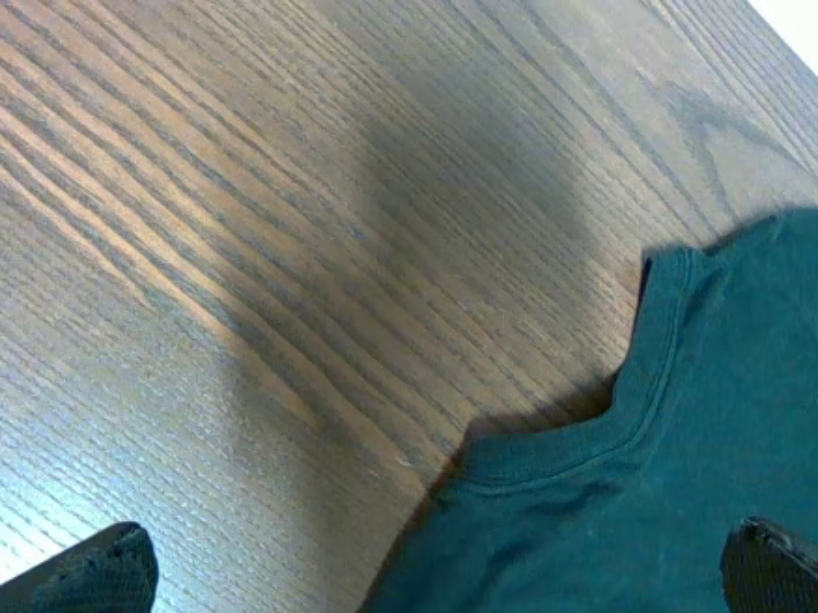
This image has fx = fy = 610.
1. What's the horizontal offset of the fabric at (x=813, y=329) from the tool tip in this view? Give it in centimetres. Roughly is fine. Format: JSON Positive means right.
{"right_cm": 21}
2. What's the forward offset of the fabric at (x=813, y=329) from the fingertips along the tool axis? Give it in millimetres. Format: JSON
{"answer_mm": 238}
